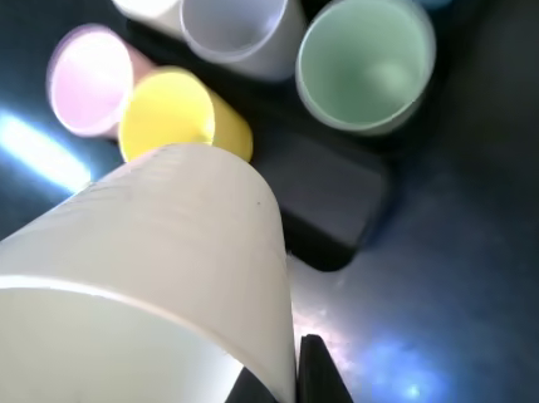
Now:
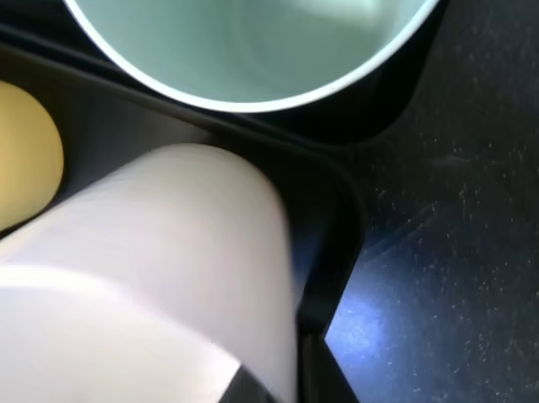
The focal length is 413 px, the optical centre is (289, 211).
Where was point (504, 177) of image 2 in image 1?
[468, 187]
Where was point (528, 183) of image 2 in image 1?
[480, 192]
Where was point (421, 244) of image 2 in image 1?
[421, 216]
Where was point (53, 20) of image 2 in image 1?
[260, 87]
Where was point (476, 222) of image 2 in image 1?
[452, 209]
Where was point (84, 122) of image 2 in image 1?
[264, 134]
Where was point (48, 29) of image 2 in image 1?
[257, 90]
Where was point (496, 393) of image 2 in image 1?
[455, 308]
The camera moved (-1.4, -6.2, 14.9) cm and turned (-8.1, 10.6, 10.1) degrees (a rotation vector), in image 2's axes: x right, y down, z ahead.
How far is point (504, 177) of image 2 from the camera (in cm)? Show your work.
Same point in image 1: (468, 187)
Lens distortion: small
Corrected for the turn = (468, 187) rotated by (8.1, -10.6, -10.1) degrees = (375, 107)
Parallax in x = 375 − 504 = -129 px
Pixels from centre = 375 − 289 = 86 px
Depth = (focal length × move right − pixels from centre × move ahead) / parallax = (413 × (-1.4) − 86 × 14.9) / (-129) = (-578.2 − 1281.4) / (-129) = -1859.6 / (-129) = 14.4 cm
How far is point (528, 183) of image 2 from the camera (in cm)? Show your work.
Same point in image 1: (480, 192)
Lens distortion: small
Corrected for the turn = (480, 192) rotated by (8.1, -10.6, -10.1) degrees = (386, 110)
Parallax in x = 386 − 528 = -142 px
Pixels from centre = 386 − 289 = 97 px
Depth = (focal length × move right − pixels from centre × move ahead) / parallax = (413 × (-1.4) − 97 × 14.9) / (-142) = (-578.2 − 1445.3) / (-142) = -2023.5 / (-142) = 14.2 cm
